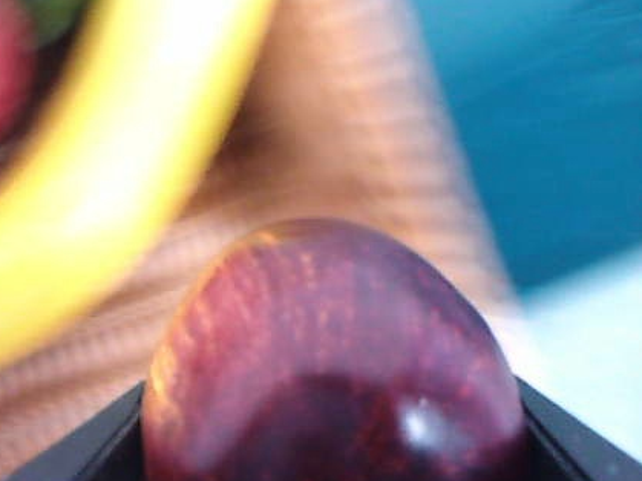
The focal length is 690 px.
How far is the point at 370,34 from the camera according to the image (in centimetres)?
20.8

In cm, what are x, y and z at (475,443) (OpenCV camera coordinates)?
(2.0, 2.6, 9.1)

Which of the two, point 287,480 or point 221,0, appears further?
point 221,0

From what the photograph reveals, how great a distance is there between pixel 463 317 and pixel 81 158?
0.457 feet

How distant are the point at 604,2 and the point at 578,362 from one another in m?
0.148

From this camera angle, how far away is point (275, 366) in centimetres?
9.1

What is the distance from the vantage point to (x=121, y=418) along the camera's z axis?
0.107 m

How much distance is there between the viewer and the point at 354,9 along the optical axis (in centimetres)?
20.7

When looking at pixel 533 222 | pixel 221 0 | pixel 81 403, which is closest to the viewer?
pixel 221 0

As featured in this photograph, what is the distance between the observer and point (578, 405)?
27.3 centimetres

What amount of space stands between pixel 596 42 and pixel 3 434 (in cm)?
26.7

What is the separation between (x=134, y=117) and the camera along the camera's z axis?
0.201 m

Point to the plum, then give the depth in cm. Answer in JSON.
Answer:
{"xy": [337, 406], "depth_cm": 8.9}

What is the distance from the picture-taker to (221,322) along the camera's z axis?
0.097 meters

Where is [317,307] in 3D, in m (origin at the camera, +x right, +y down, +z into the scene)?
(0.000, 0.009, 0.095)

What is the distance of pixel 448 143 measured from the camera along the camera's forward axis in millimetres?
271

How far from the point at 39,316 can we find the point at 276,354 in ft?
0.444

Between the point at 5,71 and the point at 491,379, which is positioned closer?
the point at 491,379
